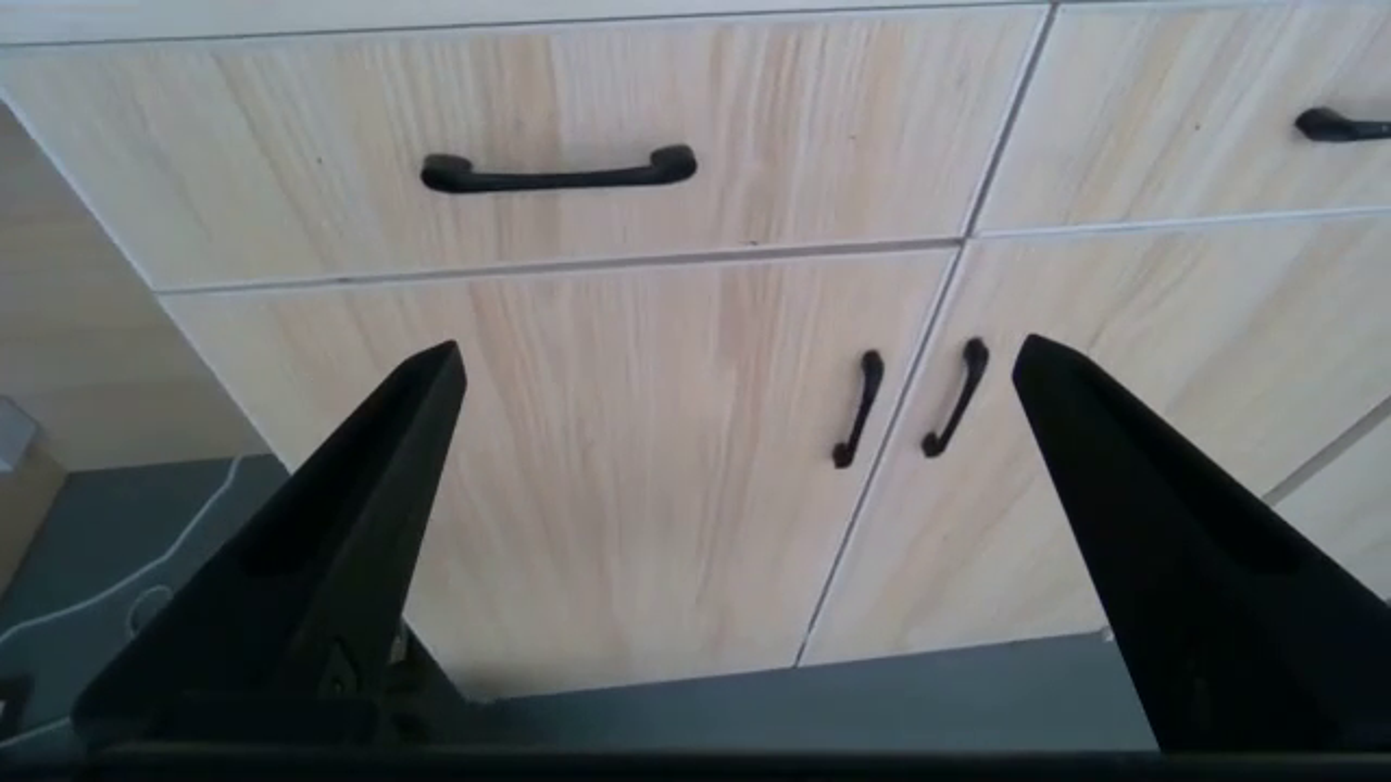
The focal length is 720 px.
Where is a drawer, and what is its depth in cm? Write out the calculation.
Location: (240, 148)
Edges: (66, 170), (999, 126)
Apparent size = sqrt((999 - 66)^2 + (170 - 126)^2) = 934 px
Real size ≈ 43.5 cm
Depth = focal length * real size / apparent size = 720 * 43.5 / 934 = 33.5 cm
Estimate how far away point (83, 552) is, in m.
1.218
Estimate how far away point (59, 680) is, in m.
1.098
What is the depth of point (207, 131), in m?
0.303
